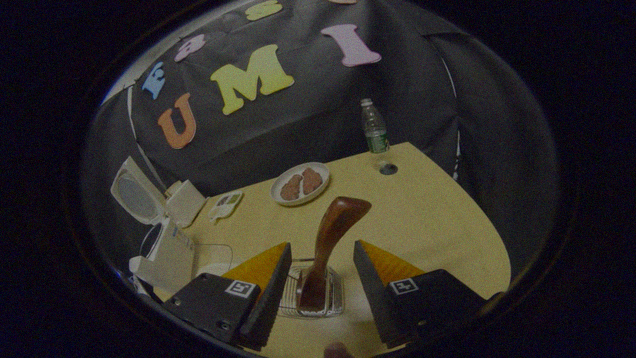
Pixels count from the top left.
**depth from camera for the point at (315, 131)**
24.4 in

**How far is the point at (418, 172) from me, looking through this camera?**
14.1 in

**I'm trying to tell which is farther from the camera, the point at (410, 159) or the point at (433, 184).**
the point at (410, 159)

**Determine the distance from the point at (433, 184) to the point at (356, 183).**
8.0 in

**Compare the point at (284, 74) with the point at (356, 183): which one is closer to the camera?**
the point at (356, 183)

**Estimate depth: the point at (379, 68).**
17.6 in

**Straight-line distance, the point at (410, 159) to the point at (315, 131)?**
15.2 in

